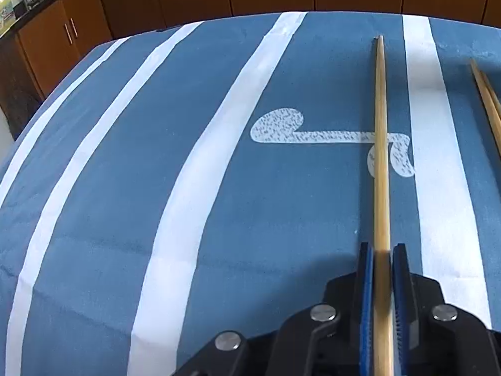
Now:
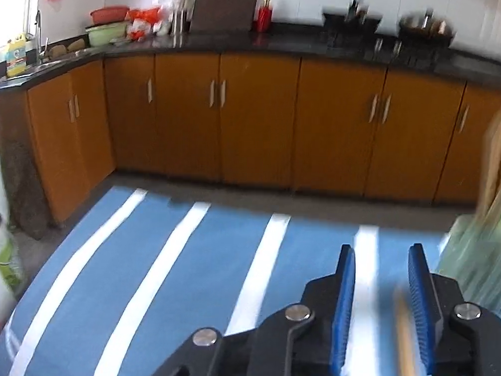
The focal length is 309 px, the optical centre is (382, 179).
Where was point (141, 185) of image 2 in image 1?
hidden
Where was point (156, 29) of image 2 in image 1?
out of view
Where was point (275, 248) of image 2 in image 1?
[289, 34]
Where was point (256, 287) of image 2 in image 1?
[257, 73]
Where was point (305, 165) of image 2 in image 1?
hidden
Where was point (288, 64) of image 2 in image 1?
out of view
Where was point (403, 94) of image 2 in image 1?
out of view
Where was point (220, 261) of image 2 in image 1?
[210, 59]
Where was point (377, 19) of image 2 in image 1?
out of view
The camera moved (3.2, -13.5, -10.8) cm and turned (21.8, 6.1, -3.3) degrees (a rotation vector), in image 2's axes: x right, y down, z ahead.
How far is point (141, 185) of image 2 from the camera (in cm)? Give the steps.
Same point in image 1: hidden, so can't triangulate
Depth by eye: about 137.1 cm
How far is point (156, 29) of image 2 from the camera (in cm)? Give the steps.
Same point in image 1: out of view, so can't triangulate
Depth by eye: about 140.8 cm
